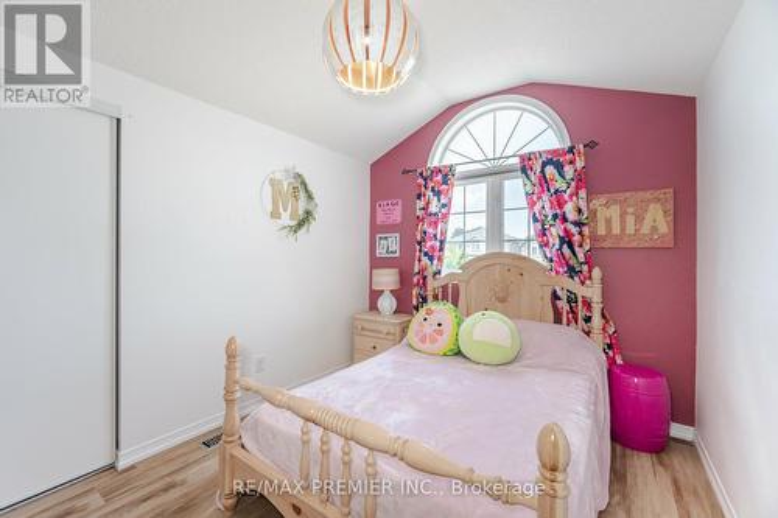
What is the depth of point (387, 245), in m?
3.637
